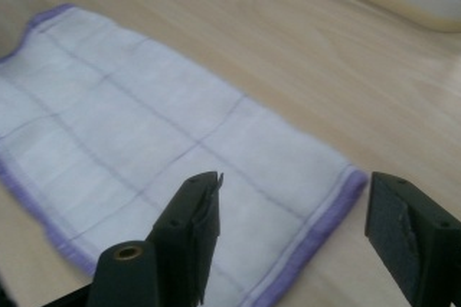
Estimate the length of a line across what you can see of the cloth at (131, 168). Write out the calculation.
Physical span ≈ 14.6 cm
Edges: (64, 254), (208, 72)
Span in pixels = √((208 − 64)² + (254 − 72)²) = 232 px
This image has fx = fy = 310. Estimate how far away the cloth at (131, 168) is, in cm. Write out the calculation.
Distance = focal length × physical span / span in pixels = 310 × 14.6 / 232 = 19.5 cm
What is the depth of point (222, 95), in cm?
21.4
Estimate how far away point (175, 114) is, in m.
0.209
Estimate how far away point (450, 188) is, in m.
0.167
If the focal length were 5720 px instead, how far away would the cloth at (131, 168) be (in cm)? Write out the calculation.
Distance = focal length × physical span / span in pixels = 5720 × 14.6 / 232 = 360.0 cm
